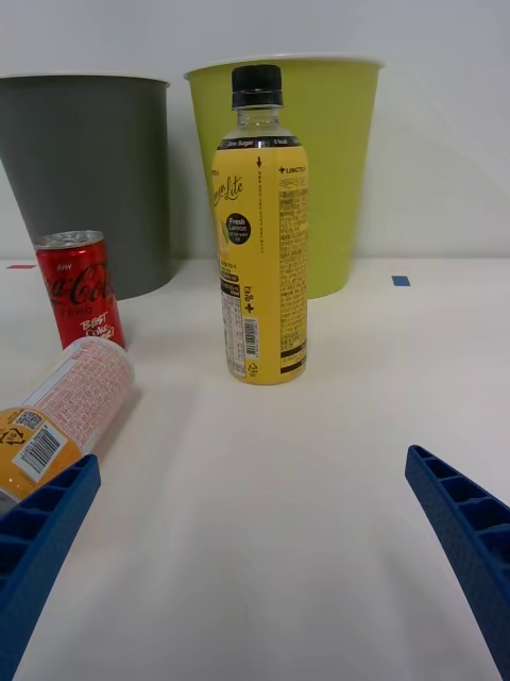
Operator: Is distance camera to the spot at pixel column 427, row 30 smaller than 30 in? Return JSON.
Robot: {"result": true}
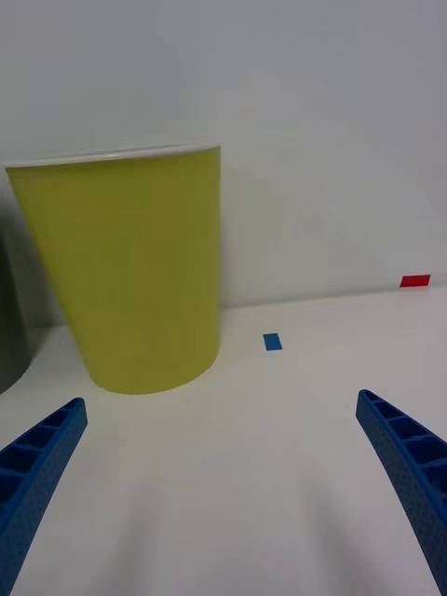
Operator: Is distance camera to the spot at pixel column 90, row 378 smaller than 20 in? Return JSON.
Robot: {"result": true}
